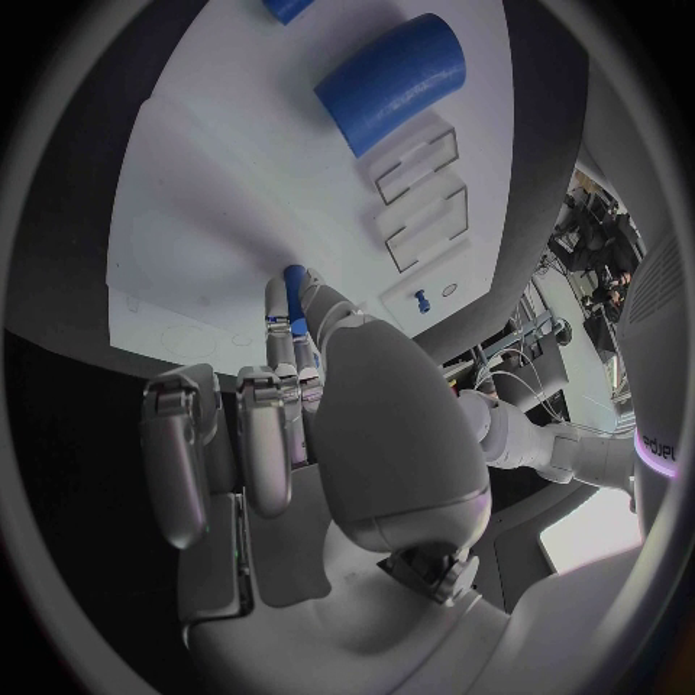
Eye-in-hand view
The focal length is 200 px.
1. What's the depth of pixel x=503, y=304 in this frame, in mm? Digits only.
362
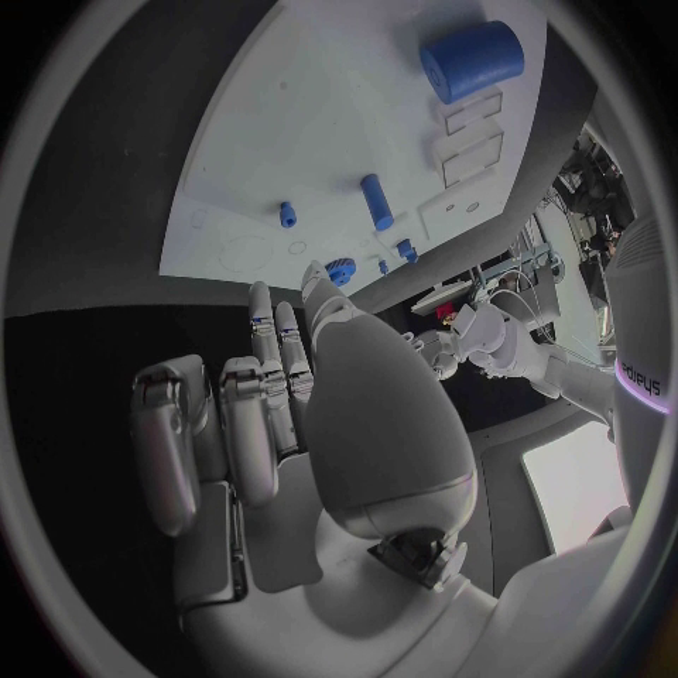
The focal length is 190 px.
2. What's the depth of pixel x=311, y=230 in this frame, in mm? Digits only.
186
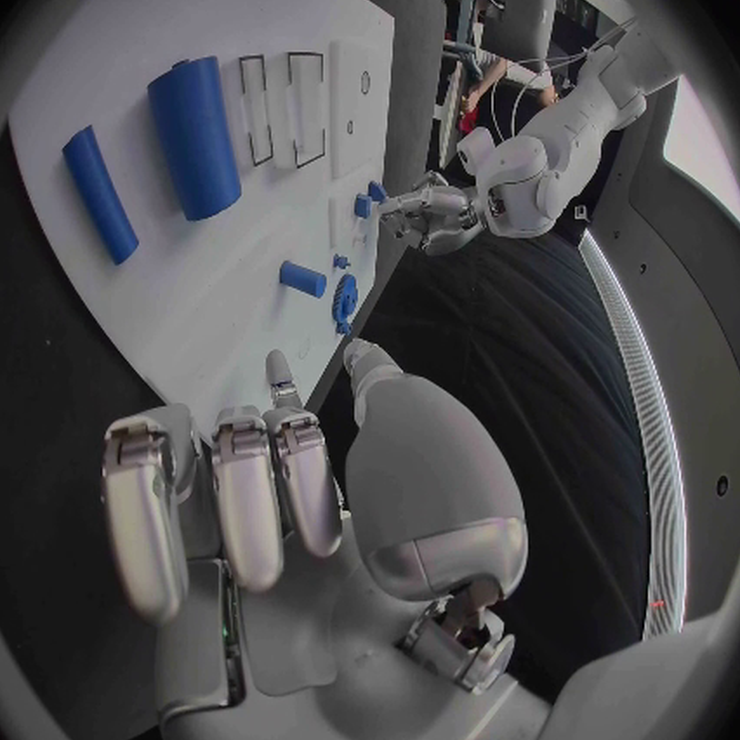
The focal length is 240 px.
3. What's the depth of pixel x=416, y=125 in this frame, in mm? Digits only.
420
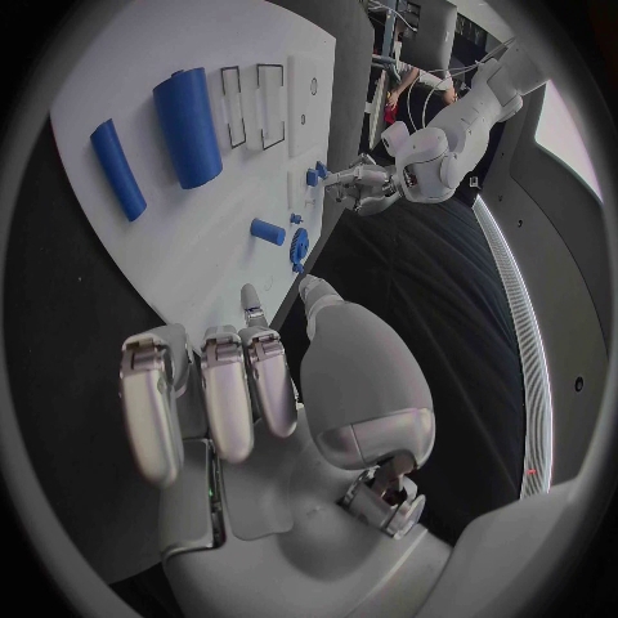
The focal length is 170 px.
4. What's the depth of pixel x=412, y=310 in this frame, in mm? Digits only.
714
